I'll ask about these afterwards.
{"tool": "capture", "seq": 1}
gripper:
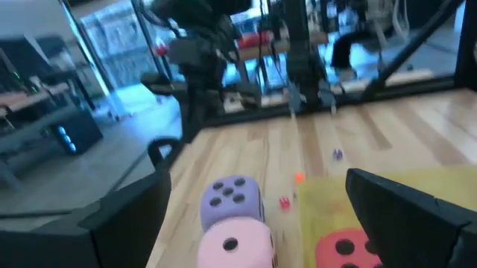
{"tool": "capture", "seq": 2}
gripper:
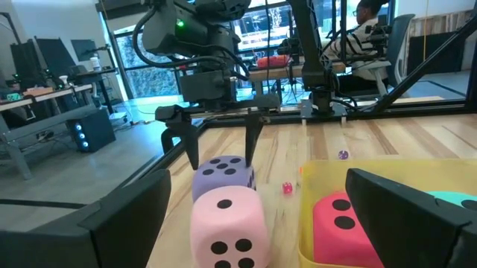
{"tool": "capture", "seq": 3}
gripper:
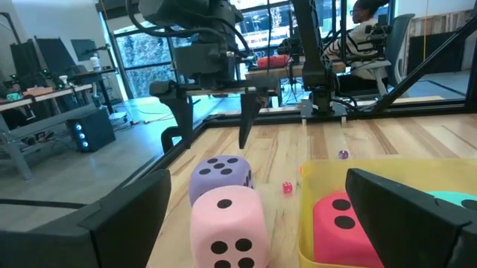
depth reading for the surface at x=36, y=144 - 322 centimetres.
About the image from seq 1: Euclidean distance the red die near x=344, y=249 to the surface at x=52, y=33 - 552 centimetres.
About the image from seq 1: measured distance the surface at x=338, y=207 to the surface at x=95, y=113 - 505 centimetres.
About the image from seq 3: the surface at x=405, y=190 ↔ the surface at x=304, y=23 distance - 58 centimetres.
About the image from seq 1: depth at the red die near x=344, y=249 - 22 centimetres.
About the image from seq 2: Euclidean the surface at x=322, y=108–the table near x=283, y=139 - 17 centimetres.
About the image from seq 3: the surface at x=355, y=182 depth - 10 centimetres.
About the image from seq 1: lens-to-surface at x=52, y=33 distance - 416 centimetres.
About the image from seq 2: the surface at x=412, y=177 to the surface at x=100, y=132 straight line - 390 centimetres.
